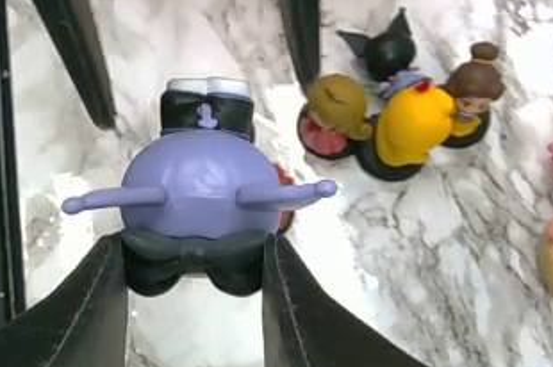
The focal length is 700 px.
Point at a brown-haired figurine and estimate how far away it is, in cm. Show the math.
Location: (473, 84)
Edges: (452, 96), (502, 96)
Apparent span = 502 − 452 = 50 px
Physical span ≈ 2.8 cm
Depth = focal length × physical span / apparent span = 700 × 2.8 / 50 = 39.2 cm
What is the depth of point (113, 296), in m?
0.114
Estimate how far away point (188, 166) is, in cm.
14.3
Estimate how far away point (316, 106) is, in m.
0.413
